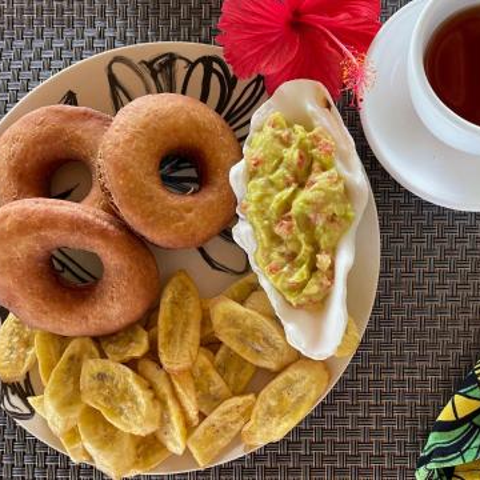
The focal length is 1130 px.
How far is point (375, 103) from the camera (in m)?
0.702
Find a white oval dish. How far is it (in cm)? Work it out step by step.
Location: (351, 168)
Edges: (303, 80), (314, 358)
Size in pixels = sqrt((314 - 303)**2 + (358 - 80)**2) = 278 px
Actual size ~ 16.8 cm
Depth = focal length * actual size / size in pixels = 1130 * 16.8 / 278 = 68.3 cm
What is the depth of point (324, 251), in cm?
67.3
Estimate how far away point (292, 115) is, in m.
0.694
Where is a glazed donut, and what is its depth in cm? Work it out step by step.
Location: (144, 160)
Edges: (147, 95), (192, 246)
Size in pixels = sqrt((192 - 147)**2 + (246 - 95)**2) = 158 px
Actual size ~ 9.8 cm
Depth = focal length * actual size / size in pixels = 1130 * 9.8 / 158 = 70.1 cm
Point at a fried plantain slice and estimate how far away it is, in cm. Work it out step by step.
Location: (179, 323)
Edges: (176, 371), (182, 271)
Size in pixels = sqrt((182 - 176)**2 + (371 - 271)**2) = 100 px
Actual size ~ 6.4 cm
Depth = focal length * actual size / size in pixels = 1130 * 6.4 / 100 = 72.3 cm
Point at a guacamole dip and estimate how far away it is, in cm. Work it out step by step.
Location: (296, 208)
Edges: (280, 114), (307, 306)
Size in pixels = sqrt((307 - 280)**2 + (306 - 114)**2) = 194 px
Actual size ~ 11.5 cm
Depth = focal length * actual size / size in pixels = 1130 * 11.5 / 194 = 67.0 cm
